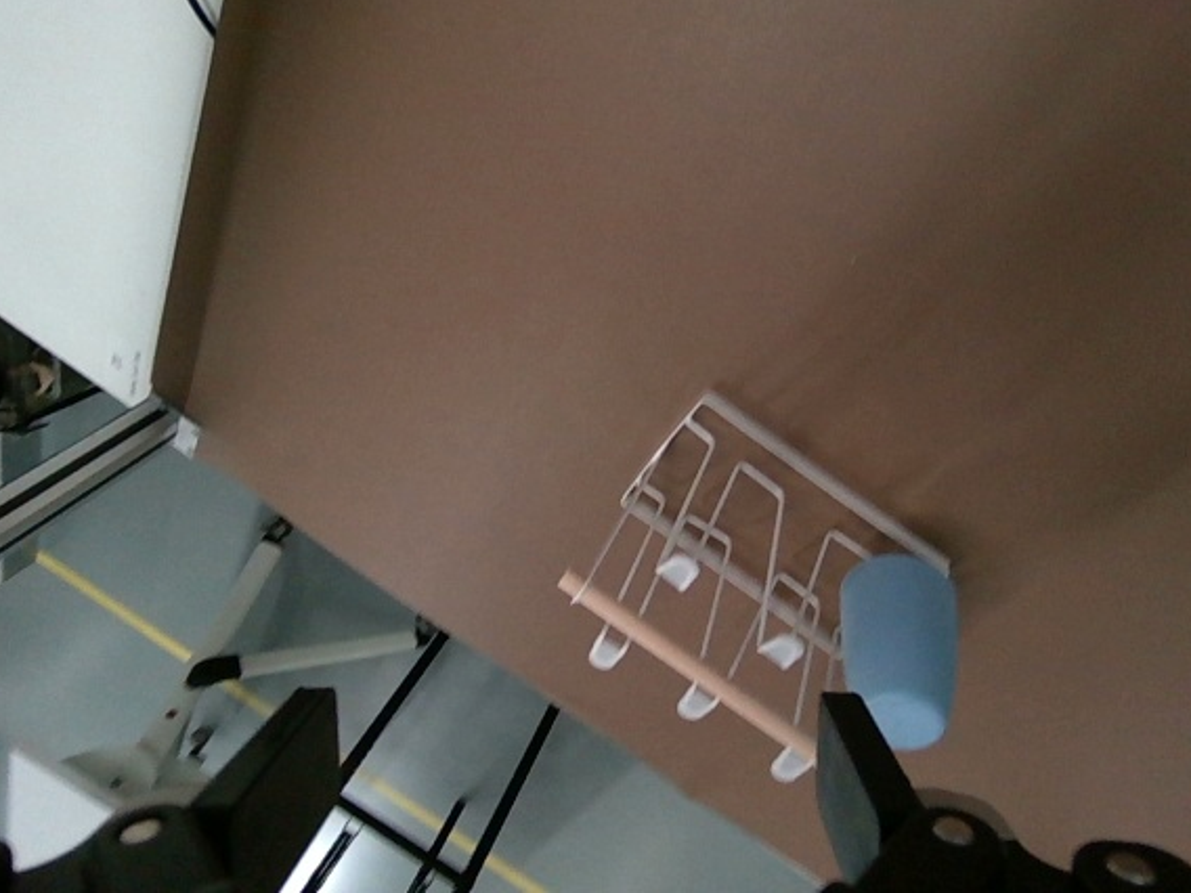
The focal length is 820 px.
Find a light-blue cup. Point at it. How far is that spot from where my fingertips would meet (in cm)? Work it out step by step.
Where the fingertips would meet: pixel (582, 706), depth ≈ 16.4 cm
Light-blue cup: pixel (896, 650), depth ≈ 51.3 cm
Ahead = object depth - fingertip depth = 51.3 - 16.4 = 34.9 cm
Right of the fingertips ≈ 17.7 cm
Down from the fingertips ≈ 9.7 cm
Distance = √(ahead² + right² + down²) = √(34.9² + 17.7² + 9.7²) = 40.3 cm
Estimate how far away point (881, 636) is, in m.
0.527
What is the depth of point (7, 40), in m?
0.598
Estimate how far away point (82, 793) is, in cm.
147.8
